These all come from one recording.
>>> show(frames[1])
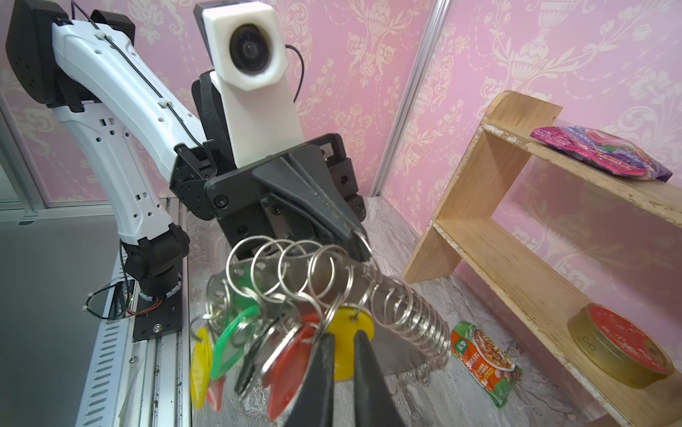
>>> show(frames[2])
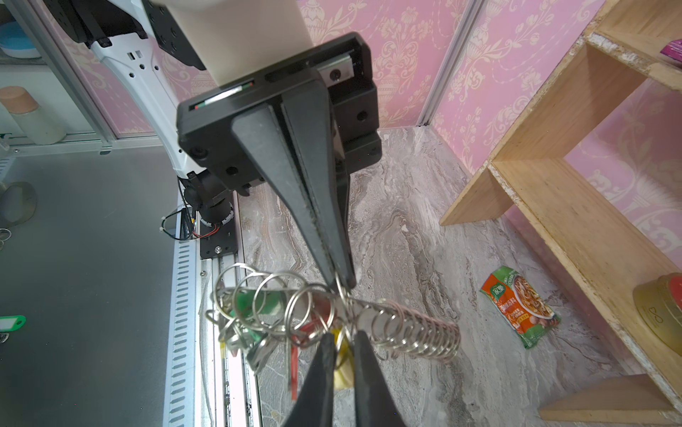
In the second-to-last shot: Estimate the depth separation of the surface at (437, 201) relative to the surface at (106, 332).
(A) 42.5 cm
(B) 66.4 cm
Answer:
A
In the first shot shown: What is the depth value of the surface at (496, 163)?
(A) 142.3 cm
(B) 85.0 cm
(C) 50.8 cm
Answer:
C
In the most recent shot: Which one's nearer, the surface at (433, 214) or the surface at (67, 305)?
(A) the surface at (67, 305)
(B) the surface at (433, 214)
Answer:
A
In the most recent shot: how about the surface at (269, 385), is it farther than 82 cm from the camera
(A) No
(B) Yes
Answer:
A
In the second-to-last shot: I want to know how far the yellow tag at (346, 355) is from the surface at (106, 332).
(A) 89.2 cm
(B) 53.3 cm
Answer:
B
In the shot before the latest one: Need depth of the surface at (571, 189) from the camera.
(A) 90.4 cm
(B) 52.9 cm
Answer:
B
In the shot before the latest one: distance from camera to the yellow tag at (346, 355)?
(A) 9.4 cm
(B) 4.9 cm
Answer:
A
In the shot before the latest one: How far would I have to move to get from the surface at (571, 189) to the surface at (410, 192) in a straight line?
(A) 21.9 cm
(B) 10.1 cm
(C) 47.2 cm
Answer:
C
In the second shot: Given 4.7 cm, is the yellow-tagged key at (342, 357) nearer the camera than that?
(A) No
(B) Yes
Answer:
A
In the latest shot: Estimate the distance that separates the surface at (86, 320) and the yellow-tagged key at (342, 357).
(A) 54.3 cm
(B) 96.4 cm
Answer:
A
